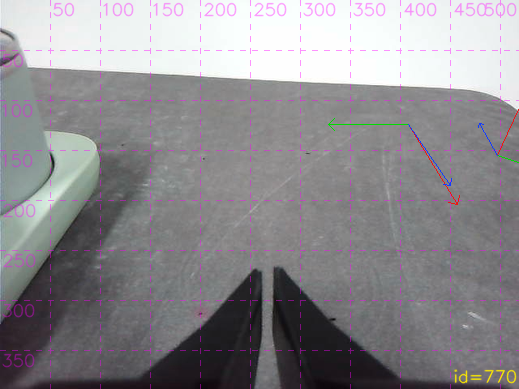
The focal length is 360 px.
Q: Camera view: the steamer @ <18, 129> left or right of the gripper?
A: Left.
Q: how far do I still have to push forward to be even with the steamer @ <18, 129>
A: 5.1 inches.
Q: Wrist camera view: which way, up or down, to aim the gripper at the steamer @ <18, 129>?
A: Up.
